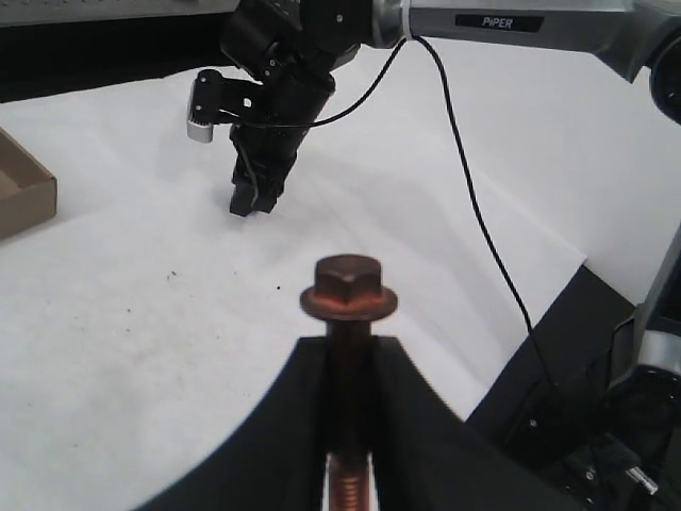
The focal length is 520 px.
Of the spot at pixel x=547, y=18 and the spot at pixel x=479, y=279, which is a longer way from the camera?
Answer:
the spot at pixel x=479, y=279
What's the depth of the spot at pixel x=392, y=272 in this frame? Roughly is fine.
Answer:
64 centimeters
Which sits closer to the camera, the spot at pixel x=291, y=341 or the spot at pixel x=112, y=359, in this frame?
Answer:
the spot at pixel x=112, y=359
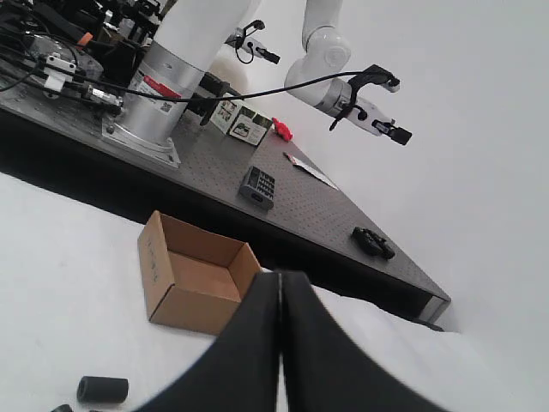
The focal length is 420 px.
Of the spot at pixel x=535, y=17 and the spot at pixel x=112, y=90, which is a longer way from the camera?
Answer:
the spot at pixel x=535, y=17
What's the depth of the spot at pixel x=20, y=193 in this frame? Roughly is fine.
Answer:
49 centimeters
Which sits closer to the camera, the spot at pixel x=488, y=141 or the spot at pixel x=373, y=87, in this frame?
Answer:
the spot at pixel x=488, y=141
